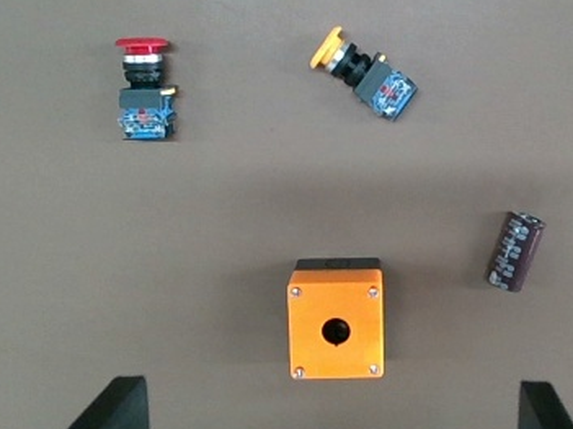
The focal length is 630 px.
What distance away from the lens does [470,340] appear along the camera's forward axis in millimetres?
547

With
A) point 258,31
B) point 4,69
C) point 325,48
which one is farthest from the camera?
point 4,69

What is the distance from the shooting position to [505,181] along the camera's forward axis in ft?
1.67

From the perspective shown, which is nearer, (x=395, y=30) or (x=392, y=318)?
(x=395, y=30)

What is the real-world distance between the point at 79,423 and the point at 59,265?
18.13 inches

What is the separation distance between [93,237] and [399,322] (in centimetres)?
27.0

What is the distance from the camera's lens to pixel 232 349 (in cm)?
57.5

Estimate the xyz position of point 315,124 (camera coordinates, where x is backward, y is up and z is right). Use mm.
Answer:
(-516, 74, 25)

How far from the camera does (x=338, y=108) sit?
511mm

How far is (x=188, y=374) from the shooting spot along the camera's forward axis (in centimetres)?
58.6

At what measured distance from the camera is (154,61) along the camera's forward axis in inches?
19.50

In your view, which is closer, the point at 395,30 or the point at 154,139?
the point at 395,30

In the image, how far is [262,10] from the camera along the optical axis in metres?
0.50

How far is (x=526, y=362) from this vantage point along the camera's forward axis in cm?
54.6

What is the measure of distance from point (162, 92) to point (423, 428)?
1.211 feet

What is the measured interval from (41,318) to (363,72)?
0.35m

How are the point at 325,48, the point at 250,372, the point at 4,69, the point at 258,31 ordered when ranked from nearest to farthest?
1. the point at 325,48
2. the point at 258,31
3. the point at 4,69
4. the point at 250,372

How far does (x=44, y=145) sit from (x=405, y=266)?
0.32m

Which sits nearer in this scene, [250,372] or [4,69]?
[4,69]

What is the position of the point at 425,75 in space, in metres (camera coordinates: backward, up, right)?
(-0.495, 0.112, 0.112)

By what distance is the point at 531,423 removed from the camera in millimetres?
132

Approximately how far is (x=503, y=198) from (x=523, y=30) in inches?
5.48

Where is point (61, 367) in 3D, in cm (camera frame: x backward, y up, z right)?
(-59.8, -13.3, -19.4)
